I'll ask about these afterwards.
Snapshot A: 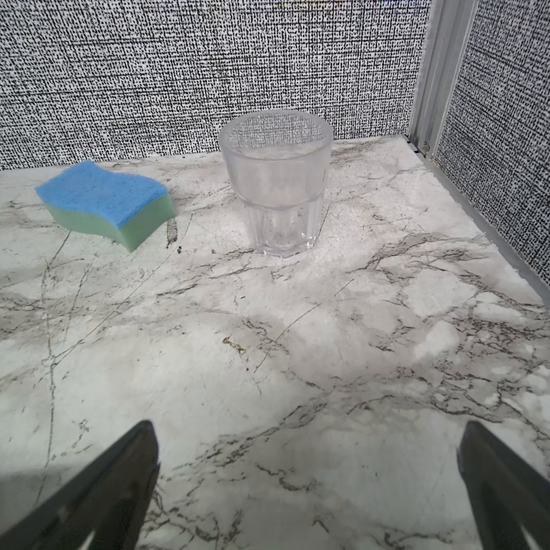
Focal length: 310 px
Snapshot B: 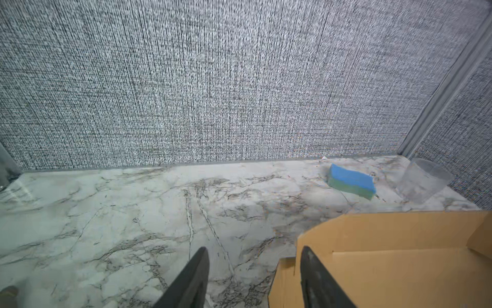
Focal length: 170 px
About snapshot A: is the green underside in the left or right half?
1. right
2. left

2

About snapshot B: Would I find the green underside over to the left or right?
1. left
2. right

2

